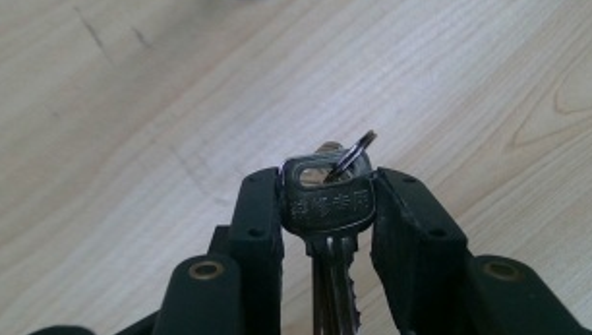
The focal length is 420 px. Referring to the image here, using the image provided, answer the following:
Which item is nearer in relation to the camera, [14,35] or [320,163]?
[320,163]

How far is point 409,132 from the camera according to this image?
0.21 meters

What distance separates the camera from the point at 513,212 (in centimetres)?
20.6

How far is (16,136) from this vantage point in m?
0.23

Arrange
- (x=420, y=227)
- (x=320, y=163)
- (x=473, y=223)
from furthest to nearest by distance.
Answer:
1. (x=473, y=223)
2. (x=320, y=163)
3. (x=420, y=227)

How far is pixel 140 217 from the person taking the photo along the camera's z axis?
8.53 inches

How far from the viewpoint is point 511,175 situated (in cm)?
20.8

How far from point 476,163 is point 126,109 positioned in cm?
18.4

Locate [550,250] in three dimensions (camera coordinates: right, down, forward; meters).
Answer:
(0.122, 0.040, 0.202)

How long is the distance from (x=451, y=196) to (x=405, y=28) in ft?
0.30

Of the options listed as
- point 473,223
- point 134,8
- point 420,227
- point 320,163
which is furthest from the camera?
point 134,8

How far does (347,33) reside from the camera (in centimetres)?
22.4

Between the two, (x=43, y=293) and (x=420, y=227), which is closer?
(x=420, y=227)

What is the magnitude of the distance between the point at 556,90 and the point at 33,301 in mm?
289

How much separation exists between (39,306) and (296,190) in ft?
0.60

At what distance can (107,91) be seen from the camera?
0.23m

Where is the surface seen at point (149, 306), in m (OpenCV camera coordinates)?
(-0.075, 0.071, 0.210)

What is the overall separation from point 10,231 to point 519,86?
27.6 cm

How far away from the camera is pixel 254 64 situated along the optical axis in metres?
0.22

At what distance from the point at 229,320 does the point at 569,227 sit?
0.20 metres

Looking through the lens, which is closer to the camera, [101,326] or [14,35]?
[101,326]

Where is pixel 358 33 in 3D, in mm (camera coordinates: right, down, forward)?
(33, -70, 223)

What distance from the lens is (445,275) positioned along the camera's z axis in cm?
7.7
